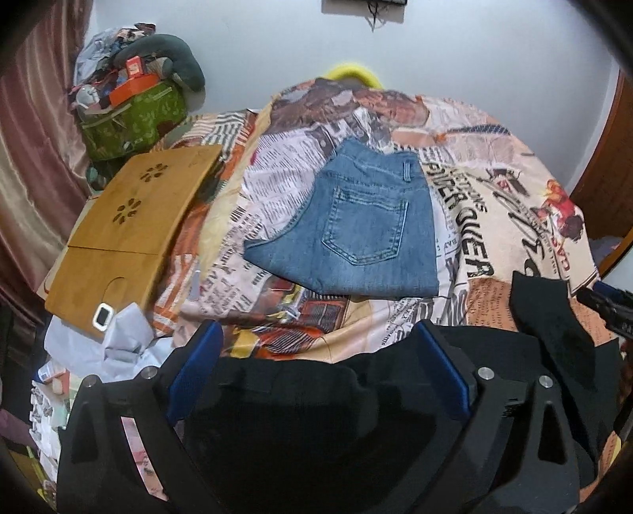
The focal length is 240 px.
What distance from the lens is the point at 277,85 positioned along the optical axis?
1.115m

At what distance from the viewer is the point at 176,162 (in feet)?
1.639

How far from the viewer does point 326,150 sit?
45.0 cm

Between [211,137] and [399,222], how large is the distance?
62.3cm

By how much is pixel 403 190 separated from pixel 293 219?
18.7 cm

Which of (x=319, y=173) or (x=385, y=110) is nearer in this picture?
(x=319, y=173)

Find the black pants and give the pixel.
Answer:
(317, 419)

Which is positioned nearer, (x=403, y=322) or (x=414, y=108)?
(x=403, y=322)

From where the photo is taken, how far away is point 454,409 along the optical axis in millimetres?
62

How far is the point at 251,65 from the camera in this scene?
3.274 feet

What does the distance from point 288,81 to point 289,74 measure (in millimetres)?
47

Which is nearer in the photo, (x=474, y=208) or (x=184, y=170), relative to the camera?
(x=474, y=208)

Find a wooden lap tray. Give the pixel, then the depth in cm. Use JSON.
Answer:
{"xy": [131, 222], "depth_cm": 38.1}

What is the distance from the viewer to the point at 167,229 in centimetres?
37.3

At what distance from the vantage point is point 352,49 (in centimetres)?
91.9

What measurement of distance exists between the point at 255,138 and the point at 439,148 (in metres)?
0.441

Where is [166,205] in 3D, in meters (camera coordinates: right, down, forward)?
(-0.301, -0.099, 0.409)

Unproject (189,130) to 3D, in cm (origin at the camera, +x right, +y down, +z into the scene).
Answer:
(-43.1, -41.9, 65.8)

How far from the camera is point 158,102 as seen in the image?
875mm
